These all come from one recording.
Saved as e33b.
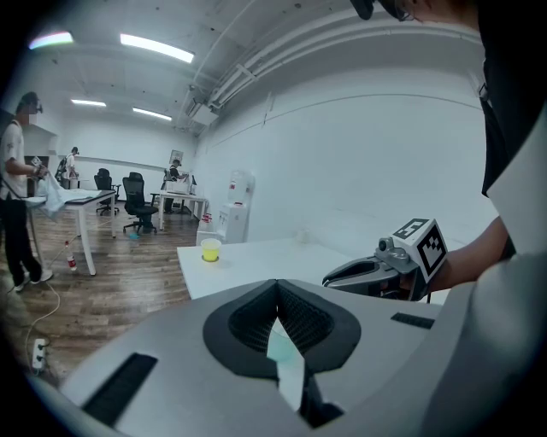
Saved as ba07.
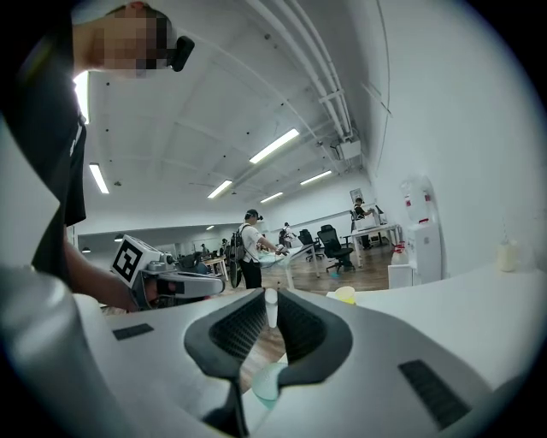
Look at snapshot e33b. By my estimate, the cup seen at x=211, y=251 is 43 centimetres from the camera.
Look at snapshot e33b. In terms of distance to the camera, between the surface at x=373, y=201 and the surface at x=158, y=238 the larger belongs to the surface at x=158, y=238.
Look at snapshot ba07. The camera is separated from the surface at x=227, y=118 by 217 centimetres.
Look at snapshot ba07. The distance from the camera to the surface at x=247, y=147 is 313 centimetres.
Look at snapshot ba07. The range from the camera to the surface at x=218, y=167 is 361 centimetres.
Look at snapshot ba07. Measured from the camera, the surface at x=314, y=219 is 560 centimetres away.
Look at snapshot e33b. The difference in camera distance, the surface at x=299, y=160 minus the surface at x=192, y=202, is -243 centimetres.
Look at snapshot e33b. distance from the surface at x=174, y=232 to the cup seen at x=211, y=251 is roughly 263 centimetres
